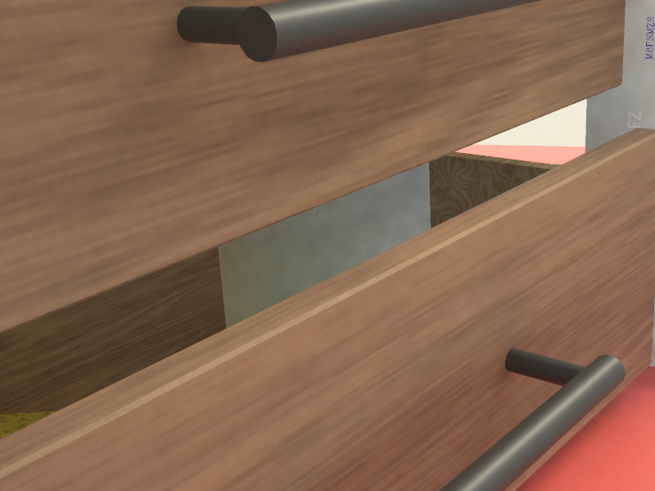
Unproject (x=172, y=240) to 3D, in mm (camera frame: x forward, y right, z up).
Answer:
(223, -36, 1)

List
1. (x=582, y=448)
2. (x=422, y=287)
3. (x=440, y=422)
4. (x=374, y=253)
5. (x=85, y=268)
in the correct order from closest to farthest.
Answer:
(x=85, y=268) < (x=422, y=287) < (x=440, y=422) < (x=374, y=253) < (x=582, y=448)

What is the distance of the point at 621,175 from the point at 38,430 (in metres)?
0.254

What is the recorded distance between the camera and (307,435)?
24.4 centimetres

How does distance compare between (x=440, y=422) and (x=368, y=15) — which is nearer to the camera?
(x=368, y=15)

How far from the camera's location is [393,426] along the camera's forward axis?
0.275 m

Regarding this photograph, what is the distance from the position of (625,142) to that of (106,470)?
258 millimetres

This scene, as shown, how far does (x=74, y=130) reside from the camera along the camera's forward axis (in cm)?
19.8

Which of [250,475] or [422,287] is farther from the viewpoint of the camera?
[422,287]

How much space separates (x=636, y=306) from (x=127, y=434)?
267mm

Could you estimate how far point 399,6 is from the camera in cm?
21.6

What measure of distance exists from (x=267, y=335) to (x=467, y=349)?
9.3cm

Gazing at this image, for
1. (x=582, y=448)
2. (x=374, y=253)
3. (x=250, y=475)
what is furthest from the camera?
(x=582, y=448)

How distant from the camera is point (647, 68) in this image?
416mm

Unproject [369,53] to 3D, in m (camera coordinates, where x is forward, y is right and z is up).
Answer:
(0.268, 0.012, 0.053)

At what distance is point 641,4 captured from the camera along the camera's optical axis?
1.339 ft

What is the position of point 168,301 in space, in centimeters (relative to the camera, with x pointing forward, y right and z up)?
(49.2, -8.1, -2.8)

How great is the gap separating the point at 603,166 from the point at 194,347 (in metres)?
0.194

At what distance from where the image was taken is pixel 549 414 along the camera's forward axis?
0.278 m

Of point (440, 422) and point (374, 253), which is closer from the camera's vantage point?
point (440, 422)

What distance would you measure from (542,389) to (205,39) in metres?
0.196

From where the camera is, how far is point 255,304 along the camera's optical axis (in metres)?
0.380

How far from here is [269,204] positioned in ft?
0.810
